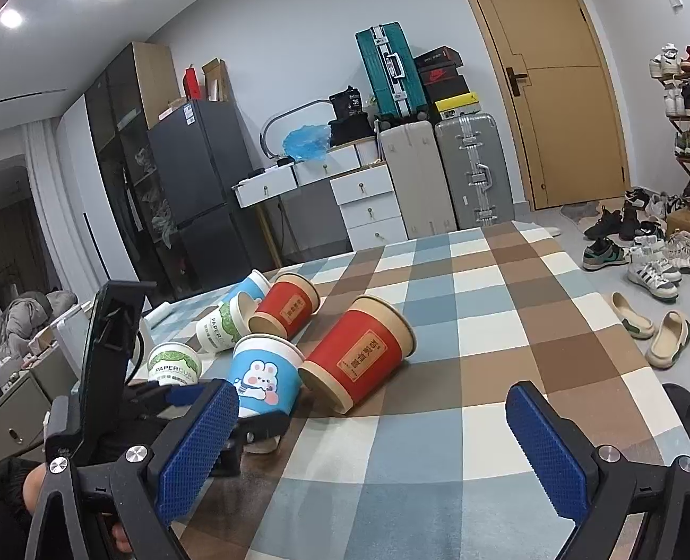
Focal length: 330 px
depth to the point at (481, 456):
6.8in.
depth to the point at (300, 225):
97.1in.
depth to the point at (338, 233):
94.8in.
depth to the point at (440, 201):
69.7in.
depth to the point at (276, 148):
89.0in.
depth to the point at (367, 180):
71.8in.
